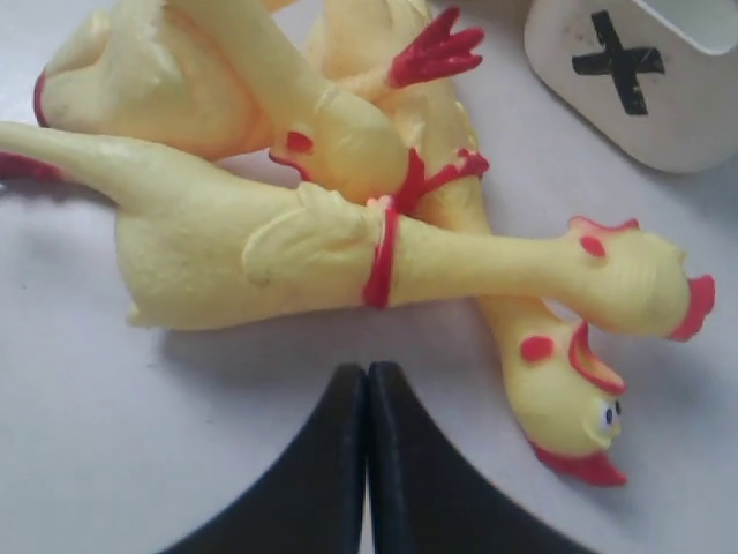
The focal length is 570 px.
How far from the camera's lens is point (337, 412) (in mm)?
94

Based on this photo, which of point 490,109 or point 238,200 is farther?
point 490,109

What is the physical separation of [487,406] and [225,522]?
0.247 meters

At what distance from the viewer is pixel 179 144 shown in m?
0.252

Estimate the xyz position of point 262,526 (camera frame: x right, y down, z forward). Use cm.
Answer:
(-1.2, 3.0, 6.3)

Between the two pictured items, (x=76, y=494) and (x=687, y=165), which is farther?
(x=687, y=165)

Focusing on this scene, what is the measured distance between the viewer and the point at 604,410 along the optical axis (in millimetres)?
253

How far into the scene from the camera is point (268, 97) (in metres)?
0.252

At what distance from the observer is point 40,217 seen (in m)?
0.311

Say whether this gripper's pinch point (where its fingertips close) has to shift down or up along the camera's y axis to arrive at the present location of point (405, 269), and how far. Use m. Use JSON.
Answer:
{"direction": "up", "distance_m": 0.025}

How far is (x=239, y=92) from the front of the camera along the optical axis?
25.1 cm

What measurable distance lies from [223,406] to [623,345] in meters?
0.217

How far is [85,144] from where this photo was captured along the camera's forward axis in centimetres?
23.4

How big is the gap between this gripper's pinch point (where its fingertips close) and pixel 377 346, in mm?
182

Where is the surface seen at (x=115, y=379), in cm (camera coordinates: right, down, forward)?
(-12.2, 6.1, 27.9)

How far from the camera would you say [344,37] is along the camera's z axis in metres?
0.286

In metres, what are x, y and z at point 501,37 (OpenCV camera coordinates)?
(0.096, -0.154, 0.409)

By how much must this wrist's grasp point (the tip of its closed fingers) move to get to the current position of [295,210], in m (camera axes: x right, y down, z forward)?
(-0.029, -0.049, 0.113)

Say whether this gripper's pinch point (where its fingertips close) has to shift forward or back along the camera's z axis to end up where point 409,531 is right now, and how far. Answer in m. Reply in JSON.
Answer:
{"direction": "back", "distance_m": 0.058}

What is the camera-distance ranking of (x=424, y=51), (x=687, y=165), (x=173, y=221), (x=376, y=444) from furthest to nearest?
(x=687, y=165) > (x=424, y=51) > (x=173, y=221) > (x=376, y=444)

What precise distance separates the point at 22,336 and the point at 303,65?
0.191 meters

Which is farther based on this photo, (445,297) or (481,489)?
(445,297)

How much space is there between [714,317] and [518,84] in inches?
7.52

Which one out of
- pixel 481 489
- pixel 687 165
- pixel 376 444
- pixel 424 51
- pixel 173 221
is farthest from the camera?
pixel 687 165

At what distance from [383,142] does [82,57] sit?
0.151m

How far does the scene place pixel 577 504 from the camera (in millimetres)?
279

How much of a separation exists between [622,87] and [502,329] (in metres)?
0.173
